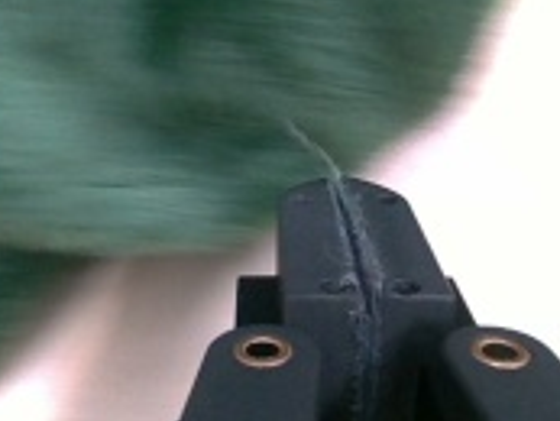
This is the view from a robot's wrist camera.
depth at the point at (221,179)	110 mm
depth reading for the point at (85,299)	138 mm
the point at (179,344) range from camera	138 mm
nearest to cam (the point at (153,312)|the point at (105,170))	the point at (105,170)
the point at (179,328) vs the point at (335,315) farther	the point at (179,328)
